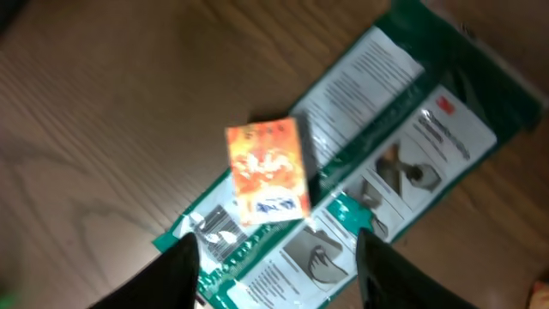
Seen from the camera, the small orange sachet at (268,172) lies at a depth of 20.8 cm.
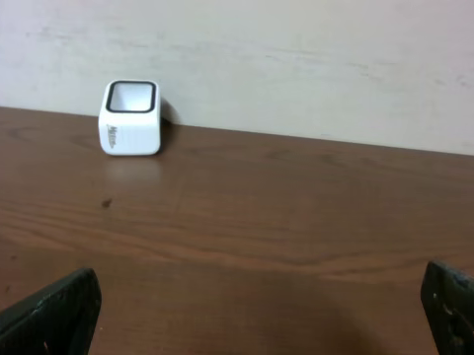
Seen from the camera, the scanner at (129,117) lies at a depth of 46.1 cm.
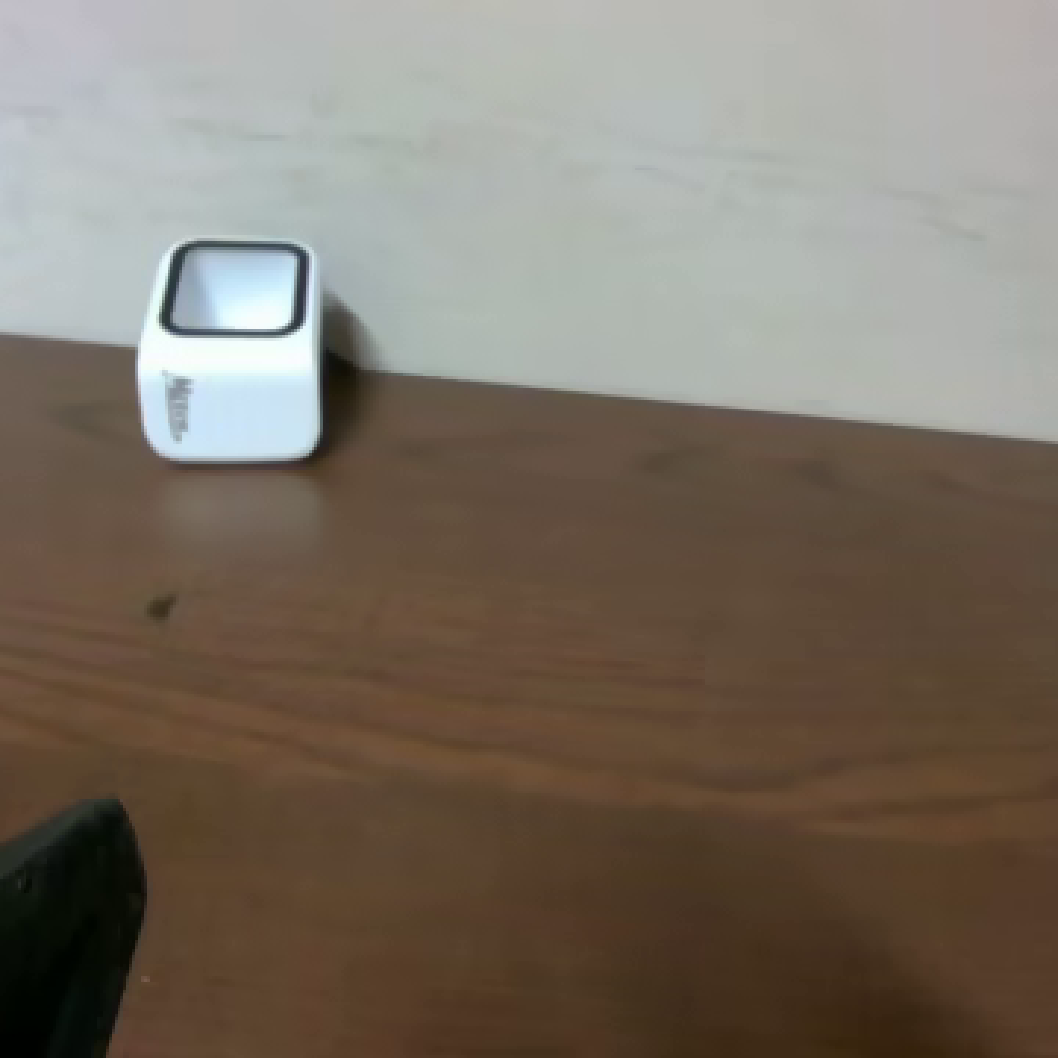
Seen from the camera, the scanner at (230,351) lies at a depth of 46.1 cm.
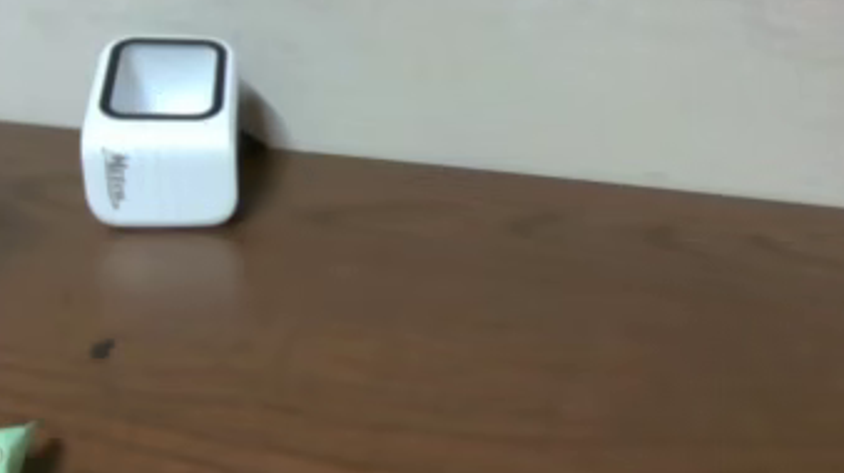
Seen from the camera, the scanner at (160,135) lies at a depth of 46.9 cm.
